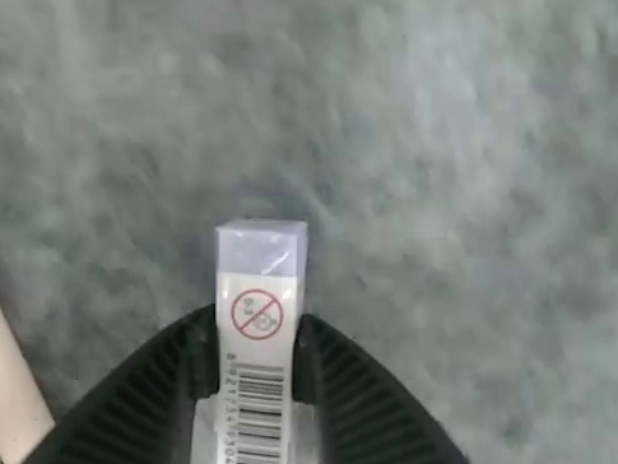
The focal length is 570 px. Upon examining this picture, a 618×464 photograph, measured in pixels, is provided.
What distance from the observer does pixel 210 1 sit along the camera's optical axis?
0.114 metres

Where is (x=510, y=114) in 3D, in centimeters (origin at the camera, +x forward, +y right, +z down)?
(12.4, 4.3, -2.5)

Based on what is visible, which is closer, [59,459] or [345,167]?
[59,459]

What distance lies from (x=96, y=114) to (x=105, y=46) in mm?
13

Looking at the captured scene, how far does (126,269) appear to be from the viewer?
12.3 centimetres

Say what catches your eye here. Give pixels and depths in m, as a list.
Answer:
- white eraser [259, 265]: 0.112 m

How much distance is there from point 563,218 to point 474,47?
43 millimetres

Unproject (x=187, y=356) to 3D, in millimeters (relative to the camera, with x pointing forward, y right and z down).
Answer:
(111, -23, 24)

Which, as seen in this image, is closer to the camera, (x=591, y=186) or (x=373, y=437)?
(x=373, y=437)

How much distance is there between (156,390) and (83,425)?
0.014 m

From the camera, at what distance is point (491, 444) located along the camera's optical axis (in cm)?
14.1

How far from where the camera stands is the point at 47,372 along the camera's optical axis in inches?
4.99

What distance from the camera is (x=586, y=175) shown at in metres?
0.129

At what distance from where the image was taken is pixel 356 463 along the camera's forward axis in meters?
0.088

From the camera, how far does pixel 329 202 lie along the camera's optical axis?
4.89 inches

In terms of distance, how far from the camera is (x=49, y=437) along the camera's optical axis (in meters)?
0.086

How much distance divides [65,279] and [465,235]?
0.289 feet

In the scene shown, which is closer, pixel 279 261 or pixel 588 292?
pixel 279 261
